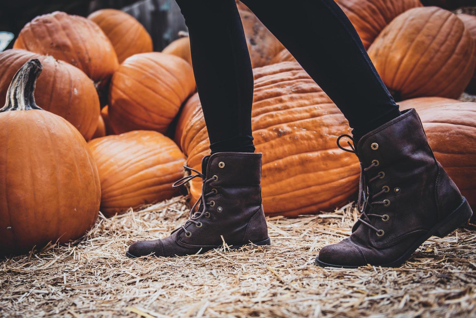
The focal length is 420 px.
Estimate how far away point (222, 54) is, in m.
0.77
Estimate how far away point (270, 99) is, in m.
1.15
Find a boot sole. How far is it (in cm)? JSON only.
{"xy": [232, 247], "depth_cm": 82.3}
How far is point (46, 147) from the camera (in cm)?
95.8
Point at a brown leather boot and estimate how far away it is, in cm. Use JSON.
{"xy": [397, 198], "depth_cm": 69.6}
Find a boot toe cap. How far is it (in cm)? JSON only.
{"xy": [341, 255], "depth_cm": 68.3}
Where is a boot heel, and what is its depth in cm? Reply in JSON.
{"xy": [454, 220], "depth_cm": 68.4}
